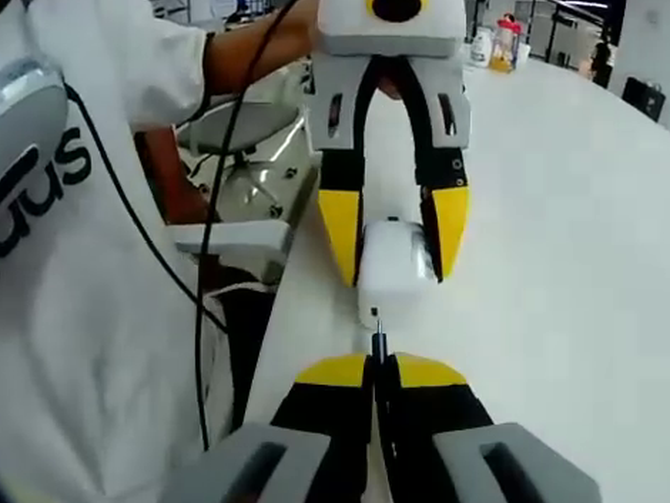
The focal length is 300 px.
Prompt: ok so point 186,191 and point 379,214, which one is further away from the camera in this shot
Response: point 186,191

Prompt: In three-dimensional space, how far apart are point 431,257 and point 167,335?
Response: around 27.7 cm

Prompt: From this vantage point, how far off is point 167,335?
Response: around 27.7 cm

